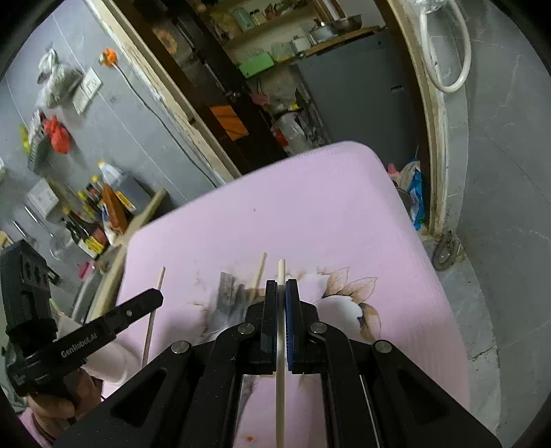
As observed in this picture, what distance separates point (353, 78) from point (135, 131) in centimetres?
85.3

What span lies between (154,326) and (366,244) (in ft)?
0.966

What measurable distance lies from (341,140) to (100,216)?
114.0cm

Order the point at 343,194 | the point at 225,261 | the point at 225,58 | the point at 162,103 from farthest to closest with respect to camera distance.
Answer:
the point at 225,58 → the point at 162,103 → the point at 225,261 → the point at 343,194

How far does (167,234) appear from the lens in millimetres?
350

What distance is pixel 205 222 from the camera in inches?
12.64

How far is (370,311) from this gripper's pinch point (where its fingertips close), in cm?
7.2

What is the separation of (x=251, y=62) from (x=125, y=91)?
119.1 centimetres

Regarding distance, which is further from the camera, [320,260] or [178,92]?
[178,92]

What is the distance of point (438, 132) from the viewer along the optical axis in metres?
0.467

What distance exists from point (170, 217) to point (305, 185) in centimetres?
26.2

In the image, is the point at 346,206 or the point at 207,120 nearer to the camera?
the point at 346,206

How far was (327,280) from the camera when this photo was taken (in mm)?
177

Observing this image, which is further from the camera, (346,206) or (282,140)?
(282,140)

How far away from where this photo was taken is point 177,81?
469 millimetres

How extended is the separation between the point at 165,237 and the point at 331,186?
29.4 centimetres

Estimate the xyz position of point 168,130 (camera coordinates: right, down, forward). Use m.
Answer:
(-0.329, -0.311, 0.527)

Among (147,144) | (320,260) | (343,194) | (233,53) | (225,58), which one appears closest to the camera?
(320,260)

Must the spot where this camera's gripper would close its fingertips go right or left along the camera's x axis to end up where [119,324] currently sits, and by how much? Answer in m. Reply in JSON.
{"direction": "left", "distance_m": 0.110}

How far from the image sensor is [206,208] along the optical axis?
33.7 cm

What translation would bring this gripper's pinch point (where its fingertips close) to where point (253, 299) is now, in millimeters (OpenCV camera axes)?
(-24, 30, 74)

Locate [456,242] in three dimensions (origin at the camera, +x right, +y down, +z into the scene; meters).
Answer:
(0.826, 0.045, 0.715)

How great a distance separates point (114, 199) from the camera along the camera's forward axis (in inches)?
22.63

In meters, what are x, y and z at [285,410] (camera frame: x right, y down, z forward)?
(0.006, 0.131, 0.115)

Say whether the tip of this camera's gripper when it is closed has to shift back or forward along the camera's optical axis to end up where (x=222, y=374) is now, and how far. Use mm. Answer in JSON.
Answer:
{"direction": "back", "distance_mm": 76}

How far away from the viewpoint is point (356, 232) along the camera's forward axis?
0.188m

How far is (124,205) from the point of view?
0.617m
